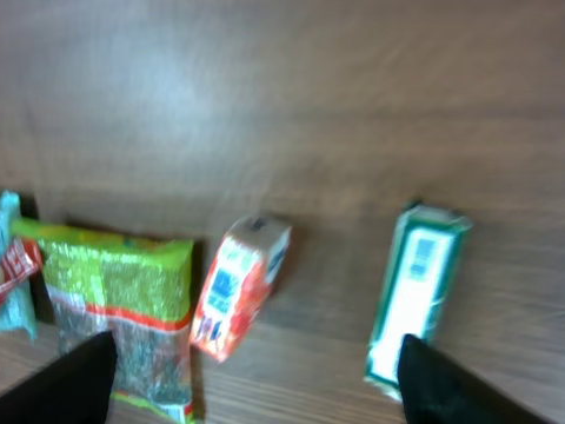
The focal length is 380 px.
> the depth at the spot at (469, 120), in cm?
19.0 centimetres or so.
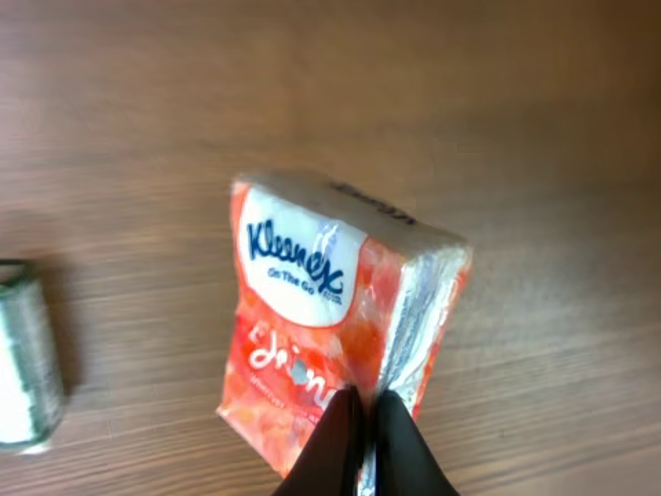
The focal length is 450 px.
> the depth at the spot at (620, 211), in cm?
26.4 centimetres or so.
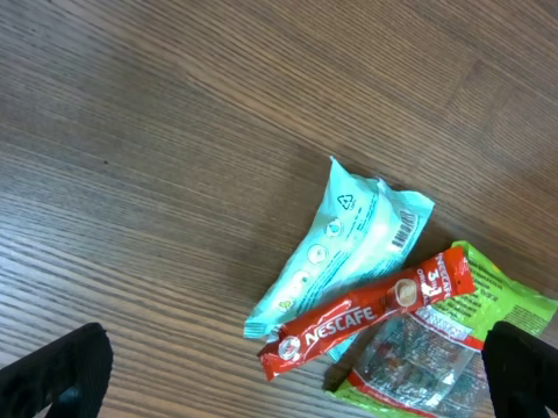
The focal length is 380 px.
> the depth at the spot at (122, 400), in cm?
26.7 centimetres or so.
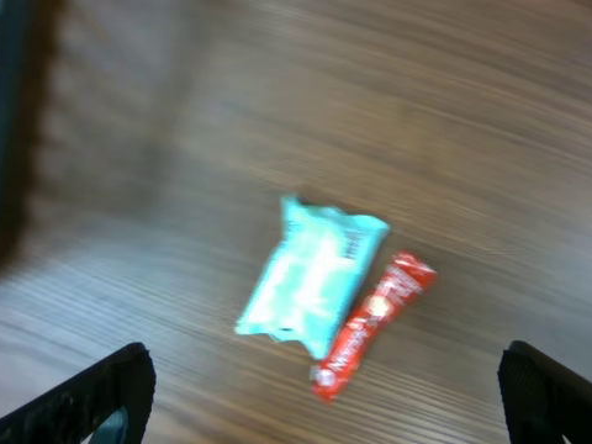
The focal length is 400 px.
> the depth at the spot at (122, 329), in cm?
38.3 centimetres or so.
